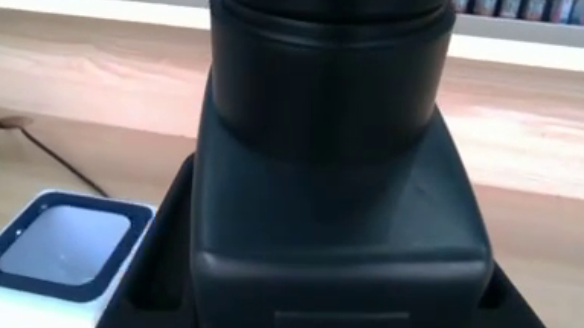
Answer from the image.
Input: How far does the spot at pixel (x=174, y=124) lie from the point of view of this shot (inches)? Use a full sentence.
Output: Relative to the camera, the spot at pixel (x=174, y=124) sits at a depth of 24.1 inches.
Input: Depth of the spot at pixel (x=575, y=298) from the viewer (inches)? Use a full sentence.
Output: The spot at pixel (x=575, y=298) lies at roughly 15.7 inches from the camera.
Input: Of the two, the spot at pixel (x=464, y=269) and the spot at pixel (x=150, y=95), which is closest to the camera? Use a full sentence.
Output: Of the spot at pixel (x=464, y=269) and the spot at pixel (x=150, y=95), the one in front from the camera's view is the spot at pixel (x=464, y=269).
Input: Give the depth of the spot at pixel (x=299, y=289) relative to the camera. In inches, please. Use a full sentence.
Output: In this image, the depth of the spot at pixel (x=299, y=289) is roughly 2.5 inches.
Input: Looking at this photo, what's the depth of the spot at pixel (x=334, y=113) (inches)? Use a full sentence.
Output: The camera is separated from the spot at pixel (x=334, y=113) by 2.7 inches.
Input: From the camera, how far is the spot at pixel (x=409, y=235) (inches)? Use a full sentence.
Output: The spot at pixel (x=409, y=235) appears at a camera distance of 2.6 inches.
